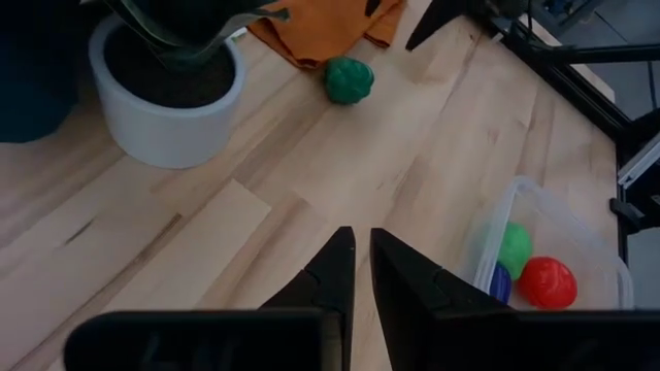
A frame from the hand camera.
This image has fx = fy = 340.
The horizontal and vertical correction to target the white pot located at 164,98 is 4.6 in to the left and 1.5 in up.
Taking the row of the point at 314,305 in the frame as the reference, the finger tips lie above it.
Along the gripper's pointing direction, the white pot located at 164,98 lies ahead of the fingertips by 4.7 in.
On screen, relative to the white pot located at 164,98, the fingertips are lower.
